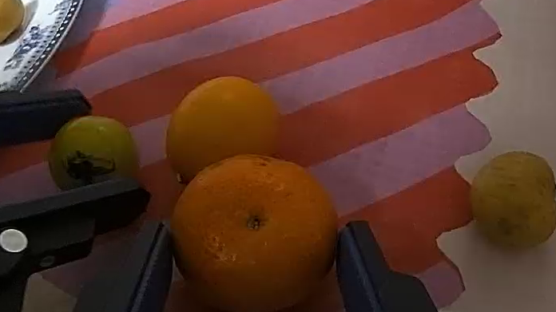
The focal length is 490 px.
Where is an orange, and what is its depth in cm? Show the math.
Pixel: (253, 223)
Edges: (172, 234), (335, 234)
Span in pixels = 335 - 172 = 163 px
Real span ~ 4.0 cm
Distance = focal length * real span / span in pixels = 490 * 4.0 / 163 = 12.0 cm
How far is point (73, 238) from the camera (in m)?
0.12
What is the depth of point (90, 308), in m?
0.09
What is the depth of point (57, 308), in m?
0.14
